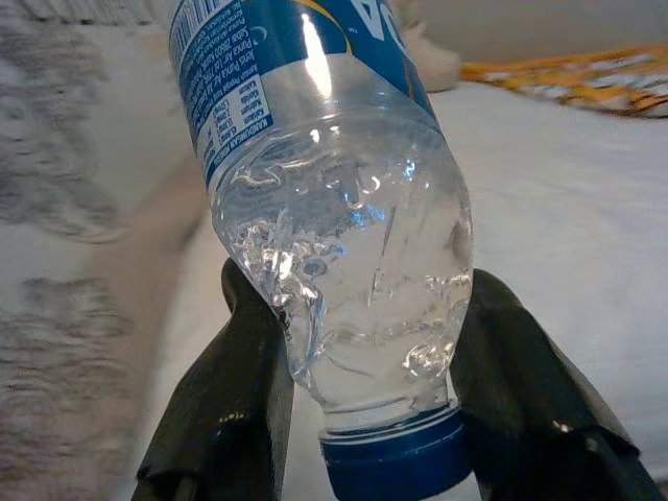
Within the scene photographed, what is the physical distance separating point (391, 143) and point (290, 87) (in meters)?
0.026

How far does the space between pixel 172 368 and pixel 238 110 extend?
0.299m

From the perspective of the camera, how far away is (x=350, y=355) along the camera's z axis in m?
0.078

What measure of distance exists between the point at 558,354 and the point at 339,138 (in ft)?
0.190

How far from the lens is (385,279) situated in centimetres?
8.1

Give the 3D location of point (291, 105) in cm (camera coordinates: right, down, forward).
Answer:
(-1.0, -3.2, 9.3)

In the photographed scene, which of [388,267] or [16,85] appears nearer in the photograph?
[388,267]

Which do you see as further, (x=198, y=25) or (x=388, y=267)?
(x=198, y=25)

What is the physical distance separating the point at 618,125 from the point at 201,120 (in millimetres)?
925

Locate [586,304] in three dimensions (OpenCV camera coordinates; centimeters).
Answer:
(21.7, 4.4, 37.4)

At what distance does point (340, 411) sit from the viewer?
7.6cm

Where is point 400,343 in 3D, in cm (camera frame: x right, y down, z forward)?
(1.1, 1.6, 7.7)

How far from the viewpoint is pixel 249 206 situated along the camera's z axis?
0.295 feet

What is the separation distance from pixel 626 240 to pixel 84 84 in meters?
0.584

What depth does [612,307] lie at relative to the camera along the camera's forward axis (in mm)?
369

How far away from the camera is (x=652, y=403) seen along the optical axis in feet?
1.034

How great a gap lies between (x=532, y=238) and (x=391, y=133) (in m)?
0.426

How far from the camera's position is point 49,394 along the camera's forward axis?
0.239m

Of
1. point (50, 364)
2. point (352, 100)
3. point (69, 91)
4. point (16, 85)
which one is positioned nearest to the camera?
point (352, 100)

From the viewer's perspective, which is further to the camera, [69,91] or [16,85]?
[69,91]

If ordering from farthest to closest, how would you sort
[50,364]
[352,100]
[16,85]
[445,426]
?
[16,85] > [50,364] > [352,100] > [445,426]

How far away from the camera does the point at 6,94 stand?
325mm

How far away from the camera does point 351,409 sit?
0.076m
